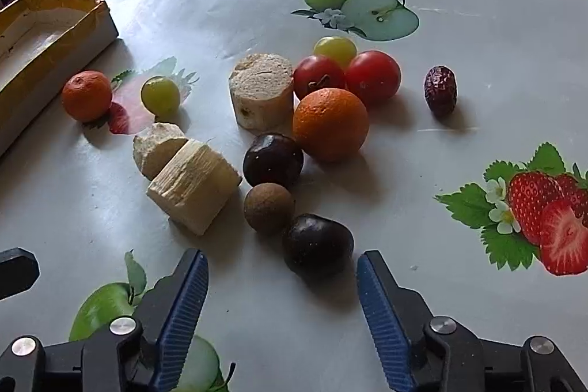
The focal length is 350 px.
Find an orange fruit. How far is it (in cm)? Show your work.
Position in the image: (330, 119)
Endpoints: (292, 124), (368, 124)
Apparent span = 368 - 292 = 76 px
Physical span ≈ 3.4 cm
Distance = focal length × physical span / apparent span = 350 × 3.4 / 76 = 15.7 cm
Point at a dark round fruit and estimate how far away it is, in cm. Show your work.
Position in the image: (272, 158)
Endpoints: (244, 158), (303, 161)
Apparent span = √((303 - 244)² + (161 - 158)²) = 59 px
Physical span ≈ 2.6 cm
Distance = focal length × physical span / apparent span = 350 × 2.6 / 59 = 15.4 cm
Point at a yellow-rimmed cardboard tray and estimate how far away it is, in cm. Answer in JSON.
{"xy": [16, 61], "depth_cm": 29.1}
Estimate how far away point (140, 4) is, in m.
0.289
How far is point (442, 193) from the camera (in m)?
0.150
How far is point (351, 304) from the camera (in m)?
0.128
